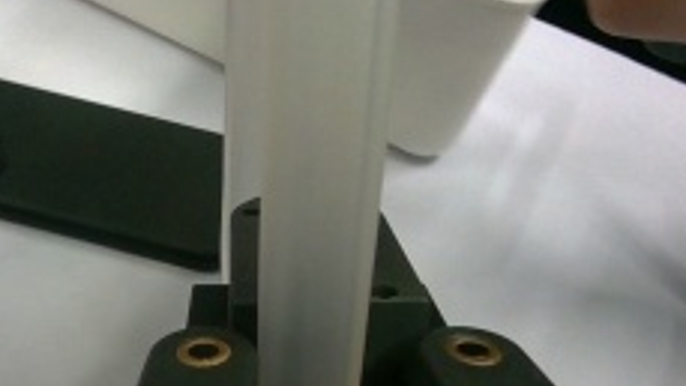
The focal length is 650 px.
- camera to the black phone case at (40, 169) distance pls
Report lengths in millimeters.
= 254
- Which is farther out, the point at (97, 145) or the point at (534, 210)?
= point at (534, 210)
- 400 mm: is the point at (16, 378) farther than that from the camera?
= No.
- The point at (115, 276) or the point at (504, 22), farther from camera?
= point at (504, 22)
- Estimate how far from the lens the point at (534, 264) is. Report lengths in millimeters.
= 314
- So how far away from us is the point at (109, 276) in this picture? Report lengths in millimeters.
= 238
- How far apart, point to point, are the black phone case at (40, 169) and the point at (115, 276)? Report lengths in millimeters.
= 58
